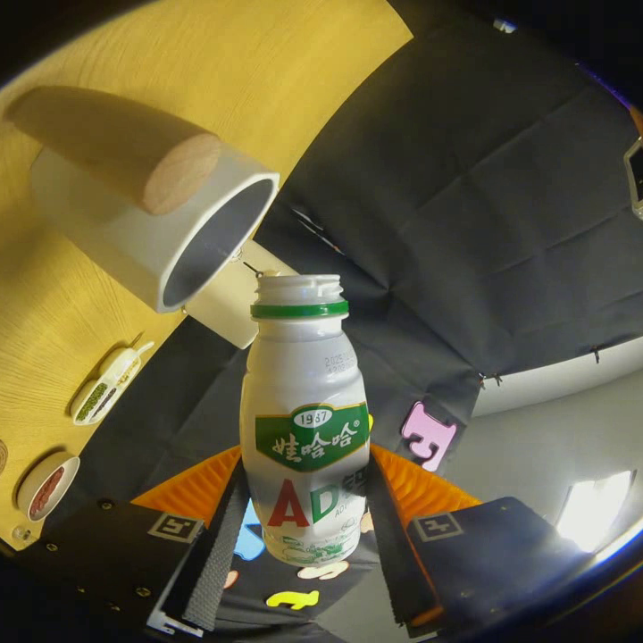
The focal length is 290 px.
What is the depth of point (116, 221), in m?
0.11
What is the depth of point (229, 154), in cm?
11.4
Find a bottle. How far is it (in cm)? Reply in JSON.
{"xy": [305, 430], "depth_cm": 10.0}
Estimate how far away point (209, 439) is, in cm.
76.8
